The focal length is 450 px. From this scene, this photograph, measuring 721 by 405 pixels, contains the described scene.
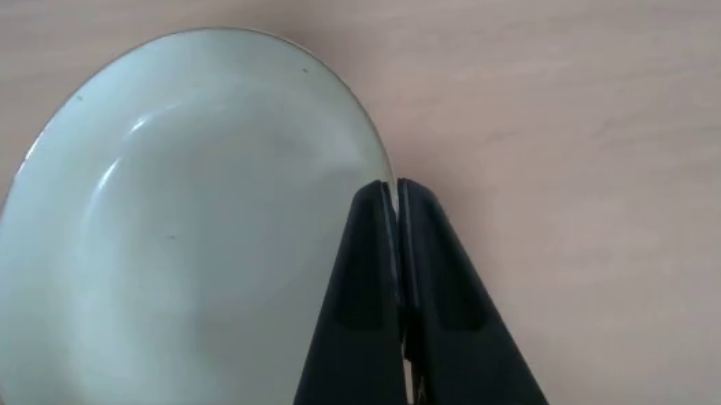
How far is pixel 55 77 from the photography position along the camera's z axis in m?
0.237

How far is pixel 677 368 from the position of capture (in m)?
0.144

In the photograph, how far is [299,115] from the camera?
0.155m

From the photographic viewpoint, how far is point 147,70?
0.522 ft

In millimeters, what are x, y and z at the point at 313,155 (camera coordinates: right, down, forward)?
(-16, -16, 154)

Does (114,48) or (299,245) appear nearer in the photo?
(299,245)

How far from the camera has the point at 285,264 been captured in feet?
0.502

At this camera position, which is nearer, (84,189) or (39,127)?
(84,189)

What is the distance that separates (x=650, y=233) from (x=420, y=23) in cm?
12.9

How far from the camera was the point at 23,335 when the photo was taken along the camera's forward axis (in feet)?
0.480

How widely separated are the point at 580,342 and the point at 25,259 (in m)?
0.191

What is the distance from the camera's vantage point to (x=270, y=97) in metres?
0.158

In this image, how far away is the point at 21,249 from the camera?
15.3 centimetres

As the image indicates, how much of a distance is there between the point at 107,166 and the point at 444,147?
13.0 cm

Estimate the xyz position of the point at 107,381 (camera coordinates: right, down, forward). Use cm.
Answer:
(-8.4, 6.0, 14.9)

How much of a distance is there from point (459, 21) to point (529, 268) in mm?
115

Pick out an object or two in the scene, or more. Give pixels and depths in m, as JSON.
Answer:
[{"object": "small bowl", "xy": [184, 234], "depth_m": 0.163}]
